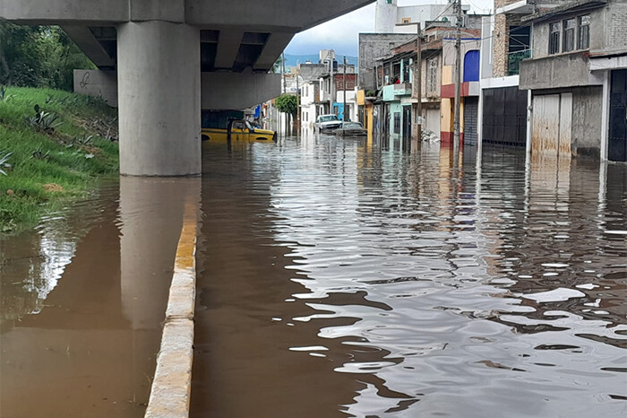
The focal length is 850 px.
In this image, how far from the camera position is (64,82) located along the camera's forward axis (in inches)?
1882

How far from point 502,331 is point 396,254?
3526mm

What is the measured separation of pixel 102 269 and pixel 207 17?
44.7ft

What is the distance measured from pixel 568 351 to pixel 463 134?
46718mm

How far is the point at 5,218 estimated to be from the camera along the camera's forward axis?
12.0 m

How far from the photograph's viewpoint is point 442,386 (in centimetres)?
533

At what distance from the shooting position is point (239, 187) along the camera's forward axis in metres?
19.5

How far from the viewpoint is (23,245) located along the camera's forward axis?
33.8ft

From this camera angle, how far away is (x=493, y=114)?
46.1m

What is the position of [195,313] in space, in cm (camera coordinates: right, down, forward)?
(-99, 88, 716)

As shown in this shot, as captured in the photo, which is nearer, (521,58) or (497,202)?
(497,202)

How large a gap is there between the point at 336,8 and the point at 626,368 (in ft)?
57.9

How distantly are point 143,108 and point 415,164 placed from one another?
1115cm

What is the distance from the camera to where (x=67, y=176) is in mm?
18203

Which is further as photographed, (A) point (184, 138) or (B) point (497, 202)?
(A) point (184, 138)

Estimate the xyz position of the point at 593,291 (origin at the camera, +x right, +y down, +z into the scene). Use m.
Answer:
(2.65, 0.78, 8.04)

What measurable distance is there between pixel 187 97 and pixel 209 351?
1595cm

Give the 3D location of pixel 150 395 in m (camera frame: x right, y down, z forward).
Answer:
(-0.94, 1.07, 4.88)

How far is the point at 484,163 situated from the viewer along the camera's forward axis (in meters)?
29.7

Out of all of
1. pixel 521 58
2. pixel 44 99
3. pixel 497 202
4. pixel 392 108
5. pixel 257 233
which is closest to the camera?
pixel 257 233

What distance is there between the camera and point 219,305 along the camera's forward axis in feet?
24.5

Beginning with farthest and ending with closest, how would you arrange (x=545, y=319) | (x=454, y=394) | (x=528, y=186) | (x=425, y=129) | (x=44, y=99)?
(x=425, y=129) → (x=44, y=99) → (x=528, y=186) → (x=545, y=319) → (x=454, y=394)

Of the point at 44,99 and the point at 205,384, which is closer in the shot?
the point at 205,384
